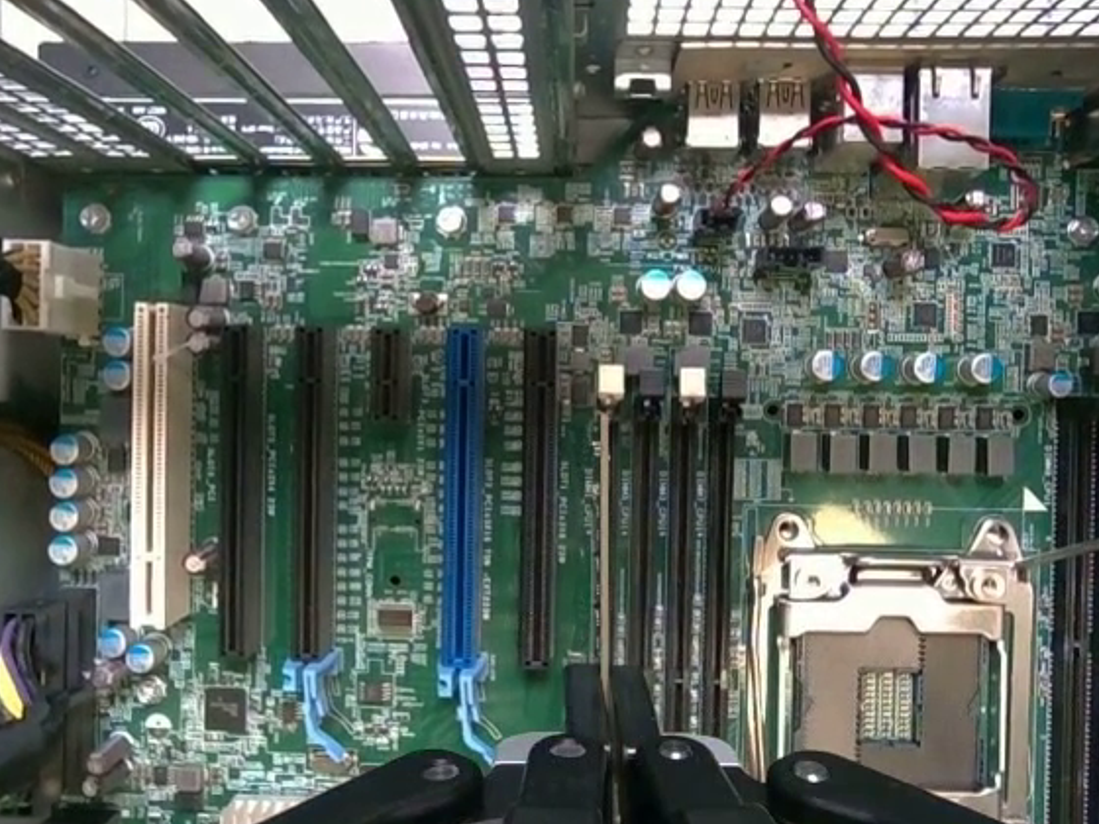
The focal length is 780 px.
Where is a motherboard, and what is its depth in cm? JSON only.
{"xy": [420, 444], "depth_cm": 21.5}
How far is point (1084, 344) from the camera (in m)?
0.209
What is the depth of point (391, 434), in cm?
21.5
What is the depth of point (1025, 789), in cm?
20.7
